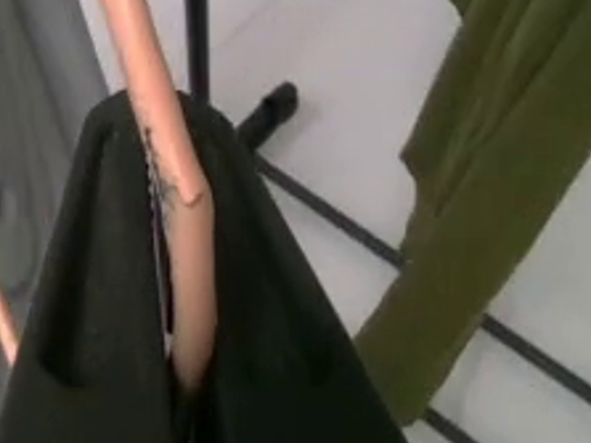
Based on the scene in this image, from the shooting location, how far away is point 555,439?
1.108 metres

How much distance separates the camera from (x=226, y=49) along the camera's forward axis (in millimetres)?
1335

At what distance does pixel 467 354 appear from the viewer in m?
1.146

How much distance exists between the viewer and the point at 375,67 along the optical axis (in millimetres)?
1330

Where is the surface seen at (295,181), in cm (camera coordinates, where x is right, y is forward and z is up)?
(-0.4, 123.8, 5.8)

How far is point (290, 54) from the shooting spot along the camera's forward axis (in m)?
1.335

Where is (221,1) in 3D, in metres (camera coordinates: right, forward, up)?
(-0.118, 1.372, 0.356)

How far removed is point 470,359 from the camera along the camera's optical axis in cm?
114.2

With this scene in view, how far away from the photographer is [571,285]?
1.204 metres

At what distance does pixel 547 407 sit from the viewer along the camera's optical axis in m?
1.121

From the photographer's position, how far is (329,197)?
1233 mm

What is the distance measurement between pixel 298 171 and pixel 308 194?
1.63 inches

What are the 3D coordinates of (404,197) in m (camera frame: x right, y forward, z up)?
(0.141, 1.245, 0.036)
